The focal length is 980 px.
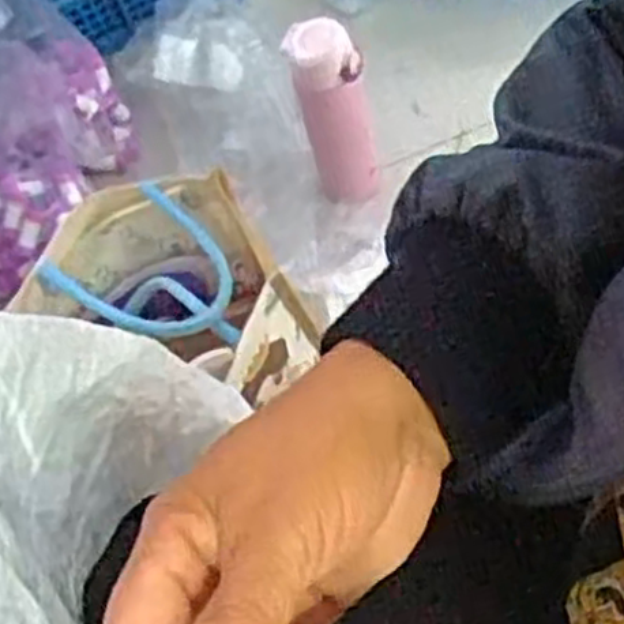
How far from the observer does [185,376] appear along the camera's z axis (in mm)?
622

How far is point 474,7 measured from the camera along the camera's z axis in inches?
45.75

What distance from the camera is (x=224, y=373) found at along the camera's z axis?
2.504ft

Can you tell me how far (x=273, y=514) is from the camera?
286 millimetres

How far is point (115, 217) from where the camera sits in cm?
86.7

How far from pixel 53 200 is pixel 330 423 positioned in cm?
77.5

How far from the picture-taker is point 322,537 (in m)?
0.285

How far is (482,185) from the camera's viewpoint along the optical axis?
1.083ft

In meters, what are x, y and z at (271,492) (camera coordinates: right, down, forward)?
(-0.011, 0.053, 0.289)

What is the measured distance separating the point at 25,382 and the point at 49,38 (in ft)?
2.143

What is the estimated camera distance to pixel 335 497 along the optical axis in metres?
0.290

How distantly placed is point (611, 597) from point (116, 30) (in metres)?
0.998

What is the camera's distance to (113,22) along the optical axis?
1171mm

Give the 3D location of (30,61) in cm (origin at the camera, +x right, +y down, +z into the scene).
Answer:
(-26.5, -23.8, 102.2)

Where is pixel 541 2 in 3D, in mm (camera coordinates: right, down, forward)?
(267, -356, 1139)
